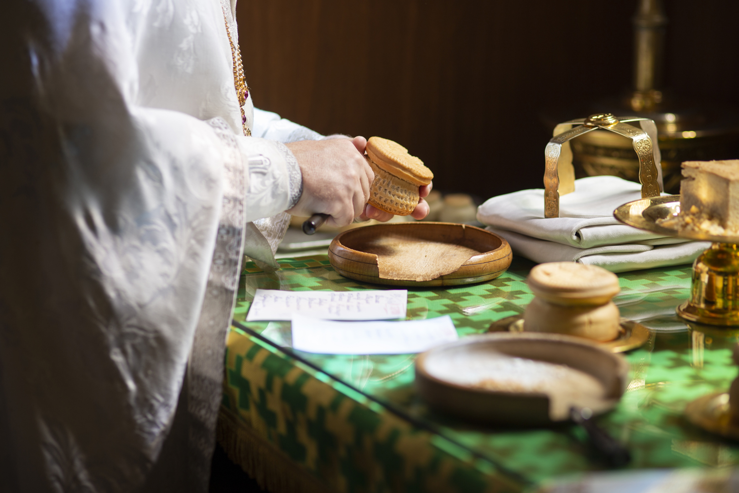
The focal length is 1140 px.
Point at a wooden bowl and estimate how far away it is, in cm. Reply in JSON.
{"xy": [516, 374], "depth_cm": 96.2}
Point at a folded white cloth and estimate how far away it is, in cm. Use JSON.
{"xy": [584, 229], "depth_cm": 129.8}
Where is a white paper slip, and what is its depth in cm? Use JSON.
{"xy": [370, 335], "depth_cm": 110.0}
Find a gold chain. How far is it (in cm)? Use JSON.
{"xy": [238, 77], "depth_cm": 135.8}
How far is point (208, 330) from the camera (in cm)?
110.4
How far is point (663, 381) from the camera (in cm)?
99.4
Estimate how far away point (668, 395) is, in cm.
96.9
